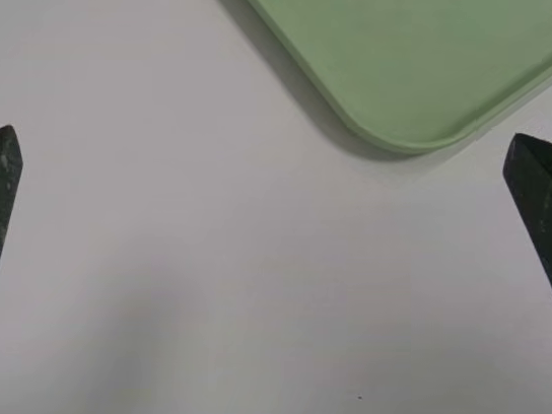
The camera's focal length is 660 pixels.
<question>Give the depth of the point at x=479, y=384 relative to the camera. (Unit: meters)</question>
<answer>0.248 m.</answer>
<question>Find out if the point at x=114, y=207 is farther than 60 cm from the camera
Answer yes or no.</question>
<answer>No.</answer>
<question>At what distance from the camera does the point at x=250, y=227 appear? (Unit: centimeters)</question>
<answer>25.2 cm.</answer>
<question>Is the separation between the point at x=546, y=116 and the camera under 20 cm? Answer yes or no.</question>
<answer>No.</answer>
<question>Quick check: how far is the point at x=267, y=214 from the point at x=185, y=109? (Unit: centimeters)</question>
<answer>5.4 cm.</answer>
